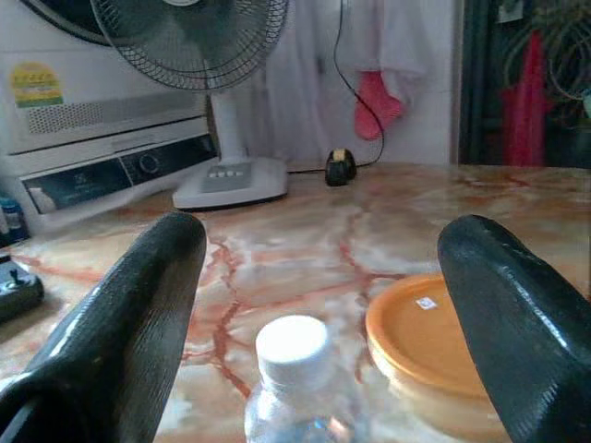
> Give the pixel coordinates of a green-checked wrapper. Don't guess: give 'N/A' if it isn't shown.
N/A
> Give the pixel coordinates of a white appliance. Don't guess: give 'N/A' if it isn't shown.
<92, 139>
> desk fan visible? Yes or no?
Yes
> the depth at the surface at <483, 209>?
58.7 cm
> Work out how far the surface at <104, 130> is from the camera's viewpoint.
94.1 cm
